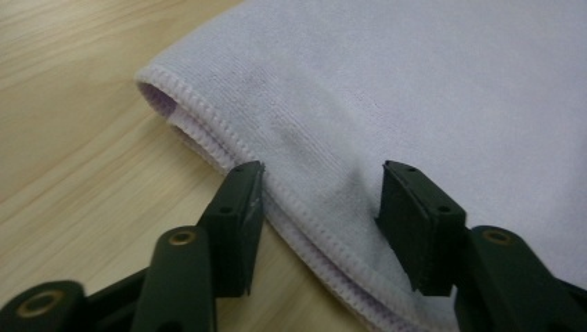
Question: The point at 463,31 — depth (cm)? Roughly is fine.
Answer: 19 centimeters.

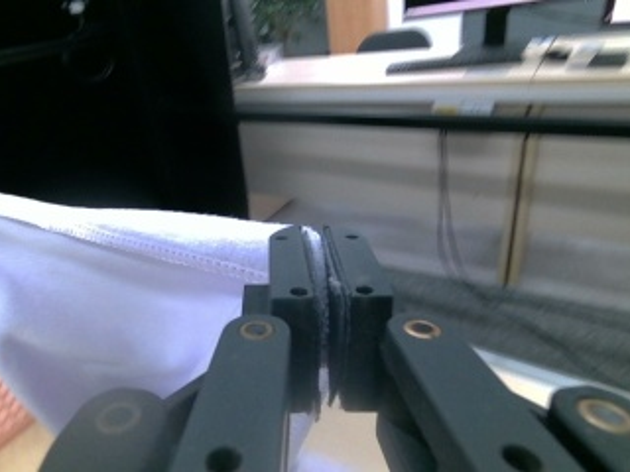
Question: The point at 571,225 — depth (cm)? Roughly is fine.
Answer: 140 centimeters.

